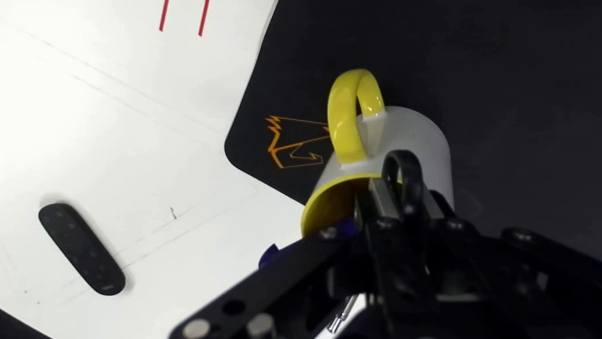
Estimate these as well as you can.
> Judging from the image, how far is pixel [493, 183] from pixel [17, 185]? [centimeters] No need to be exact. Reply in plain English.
The segment joining pixel [493, 183] and pixel [17, 185] has a length of 45 centimeters.
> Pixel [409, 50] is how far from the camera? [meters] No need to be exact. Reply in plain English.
The range from the camera to pixel [409, 50] is 0.25 meters.
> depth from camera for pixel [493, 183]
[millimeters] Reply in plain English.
The depth of pixel [493, 183] is 274 millimeters.
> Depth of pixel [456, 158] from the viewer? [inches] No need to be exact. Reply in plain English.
From the viewpoint of this photo, pixel [456, 158] is 11 inches away.
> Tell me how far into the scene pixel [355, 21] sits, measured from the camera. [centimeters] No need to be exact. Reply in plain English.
Pixel [355, 21] appears at a camera distance of 25 centimeters.
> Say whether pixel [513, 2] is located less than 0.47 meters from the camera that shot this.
Yes
